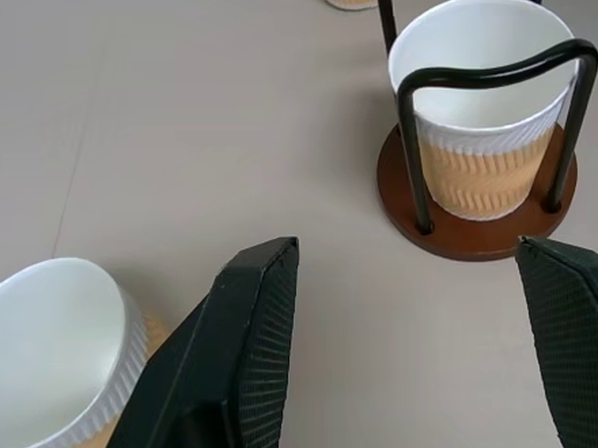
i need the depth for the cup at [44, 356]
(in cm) 24.5cm
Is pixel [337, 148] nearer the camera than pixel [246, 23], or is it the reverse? pixel [337, 148]
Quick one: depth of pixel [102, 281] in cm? 23.0cm
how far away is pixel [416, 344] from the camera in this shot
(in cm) 26.1cm
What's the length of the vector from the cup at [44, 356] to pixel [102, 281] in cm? 4.8cm
